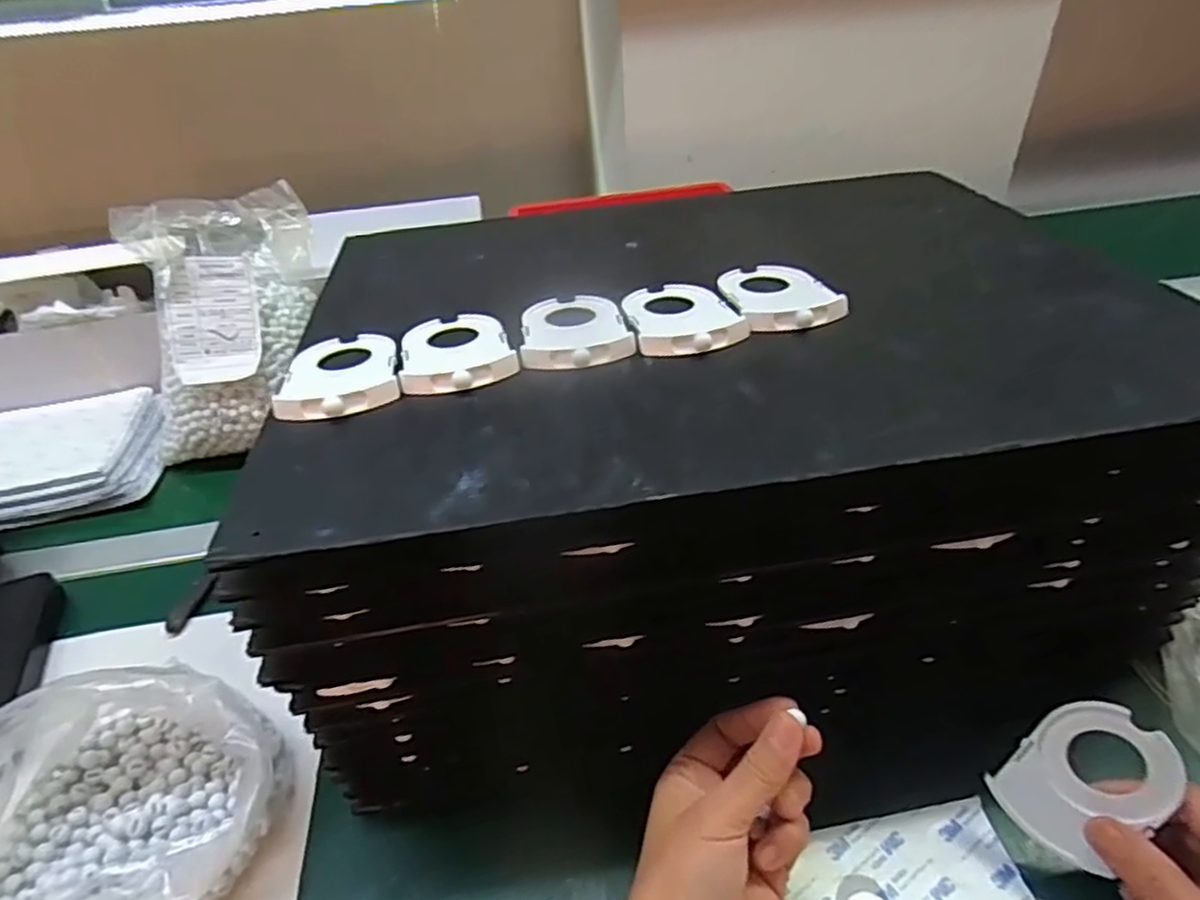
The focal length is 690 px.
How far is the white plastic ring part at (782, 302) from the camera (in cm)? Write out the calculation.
Endpoints: (726, 300), (847, 296)
Real span ≈ 7.0 cm
Span in pixels = √((847 - 726)² + (300 - 296)²) = 121 px
Depth = focal length · real span / span in pixels = 690 · 7.0 / 121 = 39.9 cm
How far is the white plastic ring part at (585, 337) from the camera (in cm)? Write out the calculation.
Endpoints: (519, 349), (634, 334)
Real span ≈ 6.4 cm
Span in pixels = √((634 - 519)² + (349 - 334)²) = 116 px
Depth = focal length · real span / span in pixels = 690 · 6.4 / 116 = 38.1 cm
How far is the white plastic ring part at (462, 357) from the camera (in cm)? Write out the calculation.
Endpoints: (398, 375), (516, 352)
Real span ≈ 6.5 cm
Span in pixels = √((516 - 398)² + (375 - 352)²) = 120 px
Depth = focal length · real span / span in pixels = 690 · 6.5 / 120 = 37.4 cm
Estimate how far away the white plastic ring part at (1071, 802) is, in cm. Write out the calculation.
Endpoints: (1030, 863), (1162, 730)
Real span ≈ 8.5 cm
Span in pixels = √((1162 - 1030)² + (863 - 730)²) = 187 px
Depth = focal length · real span / span in pixels = 690 · 8.5 / 187 = 31.4 cm
